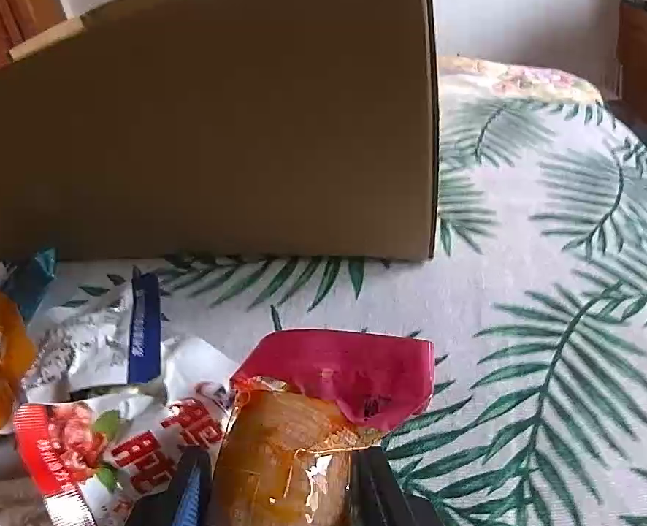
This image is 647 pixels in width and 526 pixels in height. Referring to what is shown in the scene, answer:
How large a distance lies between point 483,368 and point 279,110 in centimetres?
11.5

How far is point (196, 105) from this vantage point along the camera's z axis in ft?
0.51

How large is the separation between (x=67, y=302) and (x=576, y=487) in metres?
0.24

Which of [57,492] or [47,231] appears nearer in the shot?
[57,492]

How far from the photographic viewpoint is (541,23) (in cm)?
160.1

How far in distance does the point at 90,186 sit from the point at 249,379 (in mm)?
133

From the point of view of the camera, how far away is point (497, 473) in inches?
4.72

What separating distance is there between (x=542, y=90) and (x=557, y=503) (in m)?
1.13

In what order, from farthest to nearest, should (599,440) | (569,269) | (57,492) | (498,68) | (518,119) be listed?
(498,68), (518,119), (569,269), (599,440), (57,492)

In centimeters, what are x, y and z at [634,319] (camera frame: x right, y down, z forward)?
(13.2, 1.7, 15.6)

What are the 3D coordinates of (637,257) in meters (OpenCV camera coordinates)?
(0.154, -0.010, 0.182)

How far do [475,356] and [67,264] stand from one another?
0.22 m

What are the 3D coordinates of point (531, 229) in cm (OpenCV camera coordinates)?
(10.2, -2.0, 20.4)

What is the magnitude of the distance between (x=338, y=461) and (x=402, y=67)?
4.63 inches

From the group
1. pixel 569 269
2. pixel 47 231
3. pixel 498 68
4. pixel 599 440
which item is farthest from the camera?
pixel 498 68

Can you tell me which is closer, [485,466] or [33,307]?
[485,466]

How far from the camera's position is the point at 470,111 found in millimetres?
309

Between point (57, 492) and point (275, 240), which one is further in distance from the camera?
point (275, 240)

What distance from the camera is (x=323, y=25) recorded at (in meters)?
0.13

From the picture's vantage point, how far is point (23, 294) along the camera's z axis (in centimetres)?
19.6

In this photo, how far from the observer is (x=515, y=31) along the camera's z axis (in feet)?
5.44

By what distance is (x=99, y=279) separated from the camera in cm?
21.6

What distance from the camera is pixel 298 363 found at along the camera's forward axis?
0.387 feet
